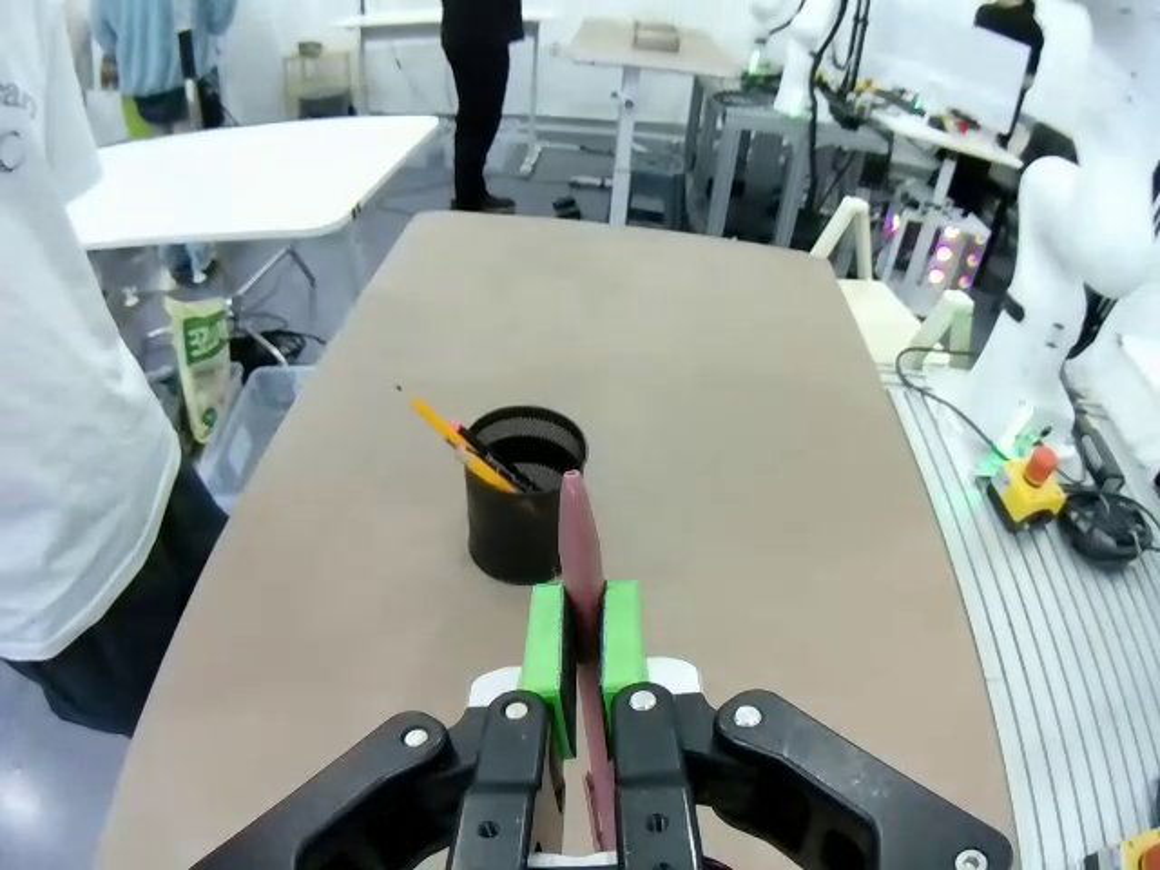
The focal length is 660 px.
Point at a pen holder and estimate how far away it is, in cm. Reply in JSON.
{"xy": [513, 526], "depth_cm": 42.0}
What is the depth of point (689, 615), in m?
0.456
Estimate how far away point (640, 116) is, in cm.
389.6
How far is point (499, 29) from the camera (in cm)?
219.9
